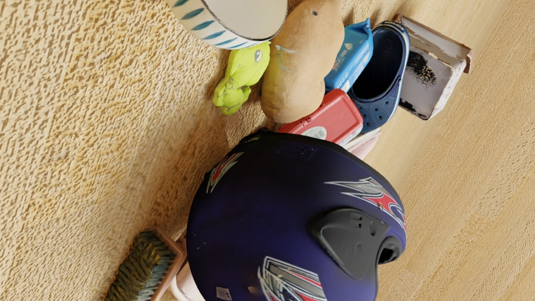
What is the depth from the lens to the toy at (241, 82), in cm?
63.4
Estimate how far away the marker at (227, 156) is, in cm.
77.3
